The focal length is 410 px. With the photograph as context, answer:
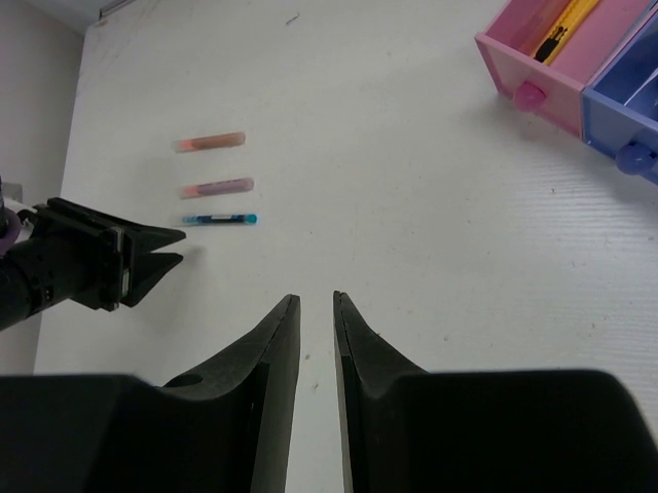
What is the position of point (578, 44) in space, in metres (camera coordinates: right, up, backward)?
(0.172, 0.143, -0.279)

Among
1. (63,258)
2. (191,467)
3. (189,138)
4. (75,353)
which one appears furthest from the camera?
(75,353)

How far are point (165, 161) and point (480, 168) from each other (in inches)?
15.63

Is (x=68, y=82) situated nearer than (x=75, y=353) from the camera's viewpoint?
No

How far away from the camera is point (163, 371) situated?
0.468m

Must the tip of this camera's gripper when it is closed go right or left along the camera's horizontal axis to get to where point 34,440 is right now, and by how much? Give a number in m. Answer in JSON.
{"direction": "left", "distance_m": 0.018}

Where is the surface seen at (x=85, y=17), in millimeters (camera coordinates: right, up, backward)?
(-452, 427, -740)

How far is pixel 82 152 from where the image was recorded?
2.138ft

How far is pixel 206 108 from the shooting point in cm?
49.6

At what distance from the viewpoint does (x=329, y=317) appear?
0.362 metres

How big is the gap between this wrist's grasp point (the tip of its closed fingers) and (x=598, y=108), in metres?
0.187

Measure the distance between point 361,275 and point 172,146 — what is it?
32.6cm

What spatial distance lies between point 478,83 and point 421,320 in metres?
0.193

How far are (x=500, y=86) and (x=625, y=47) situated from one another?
97 millimetres

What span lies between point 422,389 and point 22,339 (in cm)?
84.3

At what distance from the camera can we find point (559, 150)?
28.2 cm

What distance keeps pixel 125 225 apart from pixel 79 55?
586mm

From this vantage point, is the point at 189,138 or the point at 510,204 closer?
the point at 510,204

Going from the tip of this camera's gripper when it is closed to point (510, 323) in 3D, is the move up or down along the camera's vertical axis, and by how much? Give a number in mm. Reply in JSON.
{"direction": "down", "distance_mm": 32}

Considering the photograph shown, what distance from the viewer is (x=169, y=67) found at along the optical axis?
1.813 ft

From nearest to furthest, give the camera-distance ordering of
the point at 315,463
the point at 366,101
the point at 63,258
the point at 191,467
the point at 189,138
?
the point at 191,467
the point at 63,258
the point at 315,463
the point at 366,101
the point at 189,138

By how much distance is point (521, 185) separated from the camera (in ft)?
0.959

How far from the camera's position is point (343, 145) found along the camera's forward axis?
0.379 meters

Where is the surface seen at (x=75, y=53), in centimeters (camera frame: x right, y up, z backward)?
(-48.4, 37.1, -76.0)

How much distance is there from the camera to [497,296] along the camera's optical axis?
0.954 ft

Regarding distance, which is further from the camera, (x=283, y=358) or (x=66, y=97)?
(x=66, y=97)

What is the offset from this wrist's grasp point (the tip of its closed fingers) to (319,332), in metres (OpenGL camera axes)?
(-0.005, -0.055, -0.216)
